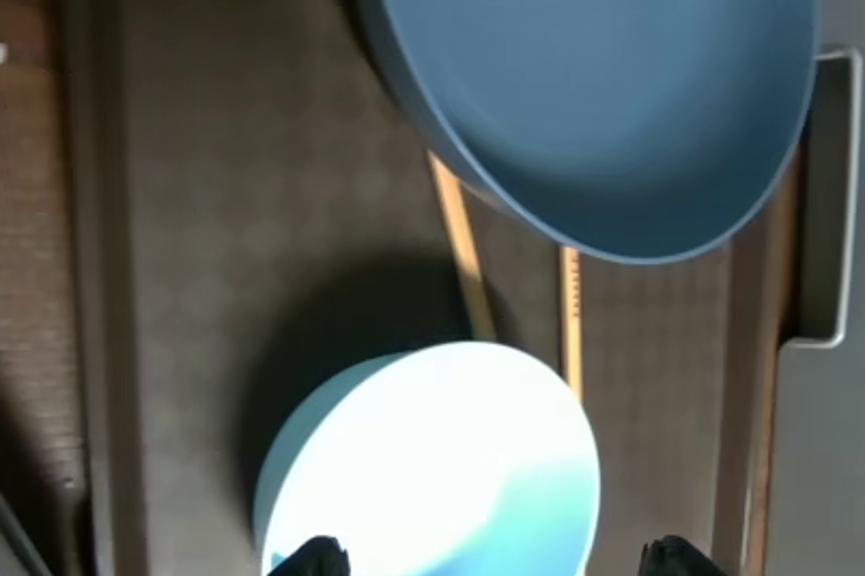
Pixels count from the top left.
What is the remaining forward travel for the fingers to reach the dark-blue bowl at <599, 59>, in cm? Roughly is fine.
23 centimetres

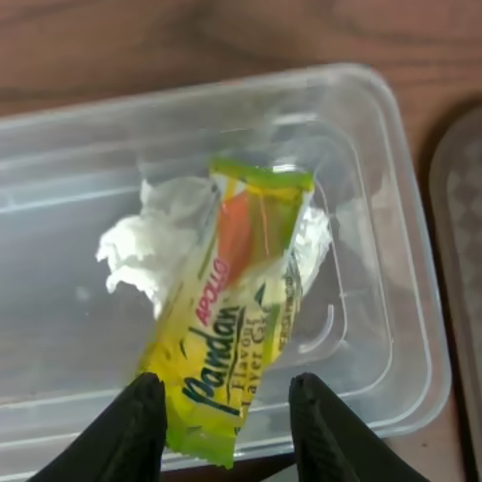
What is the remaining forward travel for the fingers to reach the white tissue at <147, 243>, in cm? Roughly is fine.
14 centimetres

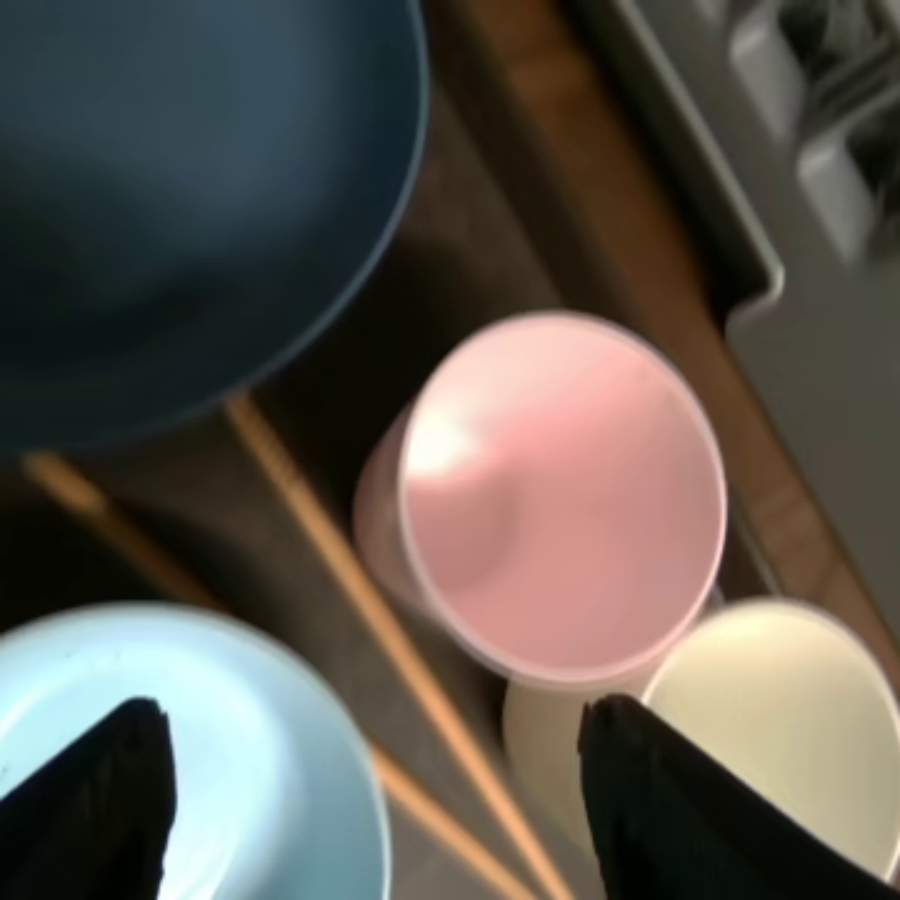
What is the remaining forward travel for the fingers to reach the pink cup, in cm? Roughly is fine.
13 centimetres

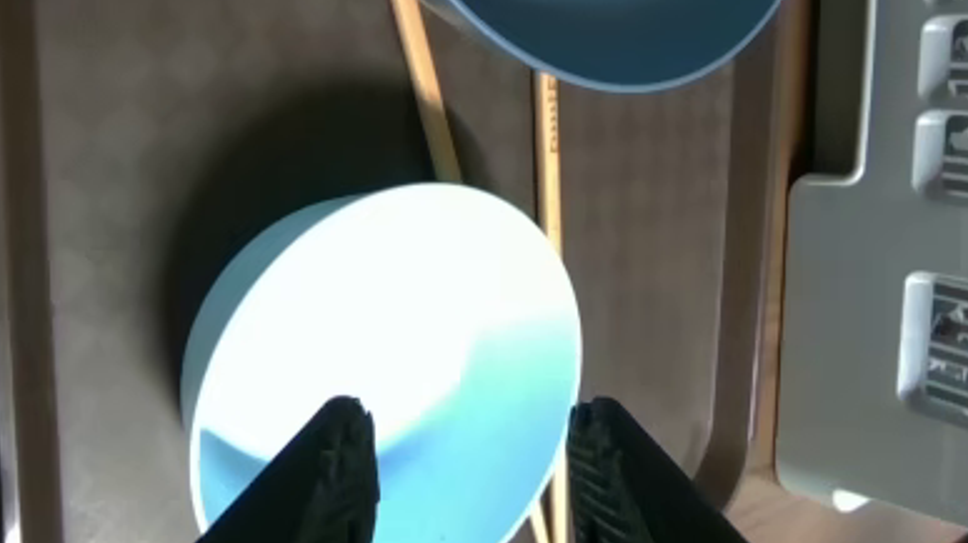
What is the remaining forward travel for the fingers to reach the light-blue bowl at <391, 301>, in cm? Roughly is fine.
14 centimetres

